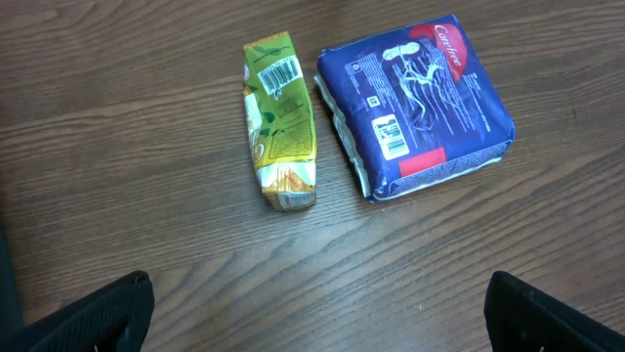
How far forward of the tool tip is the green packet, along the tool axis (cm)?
Along the tool axis, the green packet sits beyond the tool tip by 16.8 centimetres.

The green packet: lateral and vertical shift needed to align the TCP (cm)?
Centering the claw on the green packet means moving it 2.6 centimetres left and 1.4 centimetres up.

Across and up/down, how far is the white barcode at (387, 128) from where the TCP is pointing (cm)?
Getting the TCP in line with the white barcode at (387, 128) takes 5.5 centimetres right and 0.0 centimetres up.

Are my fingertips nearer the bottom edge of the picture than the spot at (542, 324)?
No.

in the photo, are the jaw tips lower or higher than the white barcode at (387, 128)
In the photo, the jaw tips appear lower than the white barcode at (387, 128).

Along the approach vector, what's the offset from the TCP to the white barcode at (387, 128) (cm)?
Moving straight along its axis, the tool tip reaches the level of the white barcode at (387, 128) after 15.7 centimetres.

